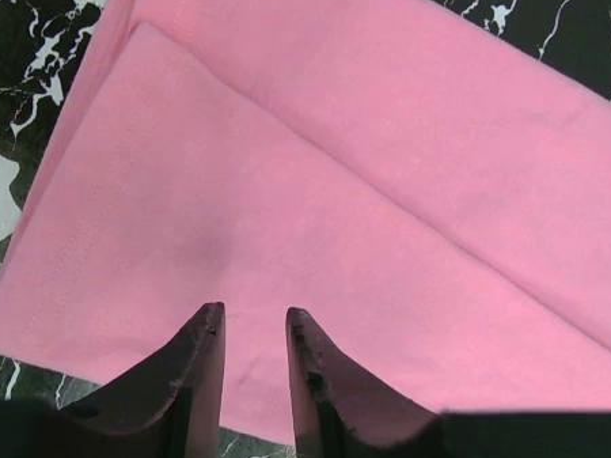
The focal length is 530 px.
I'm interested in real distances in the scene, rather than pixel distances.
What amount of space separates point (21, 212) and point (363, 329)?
14.6 centimetres

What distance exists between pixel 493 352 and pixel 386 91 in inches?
5.35

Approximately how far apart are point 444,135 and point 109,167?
0.144 metres

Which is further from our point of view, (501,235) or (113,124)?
(501,235)

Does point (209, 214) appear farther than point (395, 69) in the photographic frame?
No

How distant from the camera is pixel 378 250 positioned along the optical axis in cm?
23.3

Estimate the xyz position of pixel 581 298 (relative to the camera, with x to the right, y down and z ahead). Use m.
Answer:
(0.143, 0.036, 0.283)

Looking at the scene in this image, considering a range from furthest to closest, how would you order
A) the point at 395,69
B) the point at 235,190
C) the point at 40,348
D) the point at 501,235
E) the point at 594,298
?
the point at 594,298, the point at 501,235, the point at 395,69, the point at 235,190, the point at 40,348

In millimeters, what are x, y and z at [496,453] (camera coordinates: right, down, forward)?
(12, 14, 33)

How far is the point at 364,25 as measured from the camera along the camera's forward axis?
22.3cm

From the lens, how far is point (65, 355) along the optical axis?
0.184 m

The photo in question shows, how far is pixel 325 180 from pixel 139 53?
0.087m

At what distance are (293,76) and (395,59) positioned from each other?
1.85 inches

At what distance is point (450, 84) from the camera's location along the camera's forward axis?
241mm

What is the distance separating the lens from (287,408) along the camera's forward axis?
0.225 metres

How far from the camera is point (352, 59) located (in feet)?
0.729

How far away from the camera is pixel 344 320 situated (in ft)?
0.753

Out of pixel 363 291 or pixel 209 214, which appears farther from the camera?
pixel 363 291

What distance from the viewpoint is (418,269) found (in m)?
0.242

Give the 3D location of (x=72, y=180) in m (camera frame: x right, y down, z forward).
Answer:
(-0.083, -0.018, 0.183)

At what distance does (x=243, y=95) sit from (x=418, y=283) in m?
0.113

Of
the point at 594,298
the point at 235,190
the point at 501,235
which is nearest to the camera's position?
the point at 235,190

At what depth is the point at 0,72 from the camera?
178 millimetres
